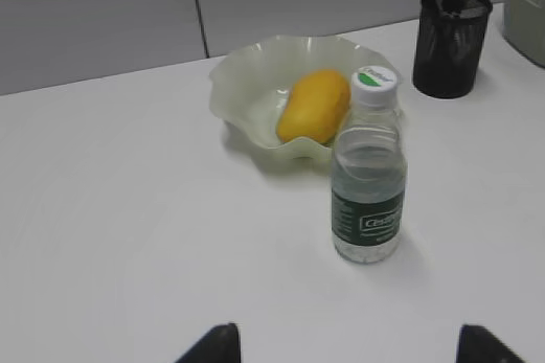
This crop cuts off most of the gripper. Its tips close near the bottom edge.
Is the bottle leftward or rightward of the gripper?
right
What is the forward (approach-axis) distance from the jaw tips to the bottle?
262 millimetres
